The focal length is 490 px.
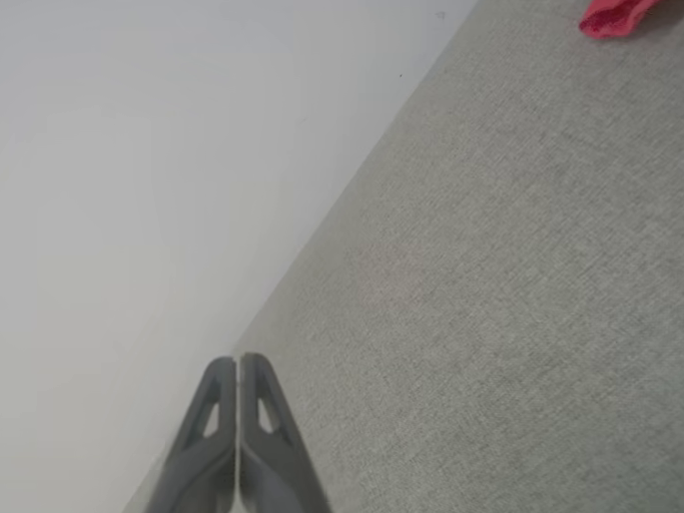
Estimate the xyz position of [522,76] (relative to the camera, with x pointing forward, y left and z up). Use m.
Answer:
(0.285, -0.090, 0.092)

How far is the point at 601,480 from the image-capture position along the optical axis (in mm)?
168

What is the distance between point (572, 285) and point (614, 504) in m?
0.076

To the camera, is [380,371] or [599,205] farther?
[380,371]

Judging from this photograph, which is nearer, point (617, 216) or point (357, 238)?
point (617, 216)

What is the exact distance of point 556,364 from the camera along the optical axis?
7.66 inches

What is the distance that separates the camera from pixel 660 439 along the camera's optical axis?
16.1 centimetres

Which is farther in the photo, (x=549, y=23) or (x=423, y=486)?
(x=549, y=23)

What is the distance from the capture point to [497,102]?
0.293 m

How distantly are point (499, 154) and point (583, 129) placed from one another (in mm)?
43

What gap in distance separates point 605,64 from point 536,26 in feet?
0.235

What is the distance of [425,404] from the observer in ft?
0.761

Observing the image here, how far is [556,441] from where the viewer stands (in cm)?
18.2

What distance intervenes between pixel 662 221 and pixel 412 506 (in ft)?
0.462

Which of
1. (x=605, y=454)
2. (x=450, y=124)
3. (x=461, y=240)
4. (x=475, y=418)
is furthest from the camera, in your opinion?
(x=450, y=124)

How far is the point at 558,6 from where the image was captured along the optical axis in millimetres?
289

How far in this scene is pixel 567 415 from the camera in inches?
7.22

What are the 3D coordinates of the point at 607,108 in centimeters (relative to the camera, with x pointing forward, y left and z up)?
(22.9, -10.5, 5.9)

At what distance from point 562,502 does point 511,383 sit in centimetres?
4.5

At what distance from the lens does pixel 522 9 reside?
12.55 inches

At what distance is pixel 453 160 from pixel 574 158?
0.079 m

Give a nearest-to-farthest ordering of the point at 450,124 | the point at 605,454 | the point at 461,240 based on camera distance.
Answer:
the point at 605,454 < the point at 461,240 < the point at 450,124

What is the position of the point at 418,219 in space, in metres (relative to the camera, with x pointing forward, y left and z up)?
(0.300, -0.042, 0.020)
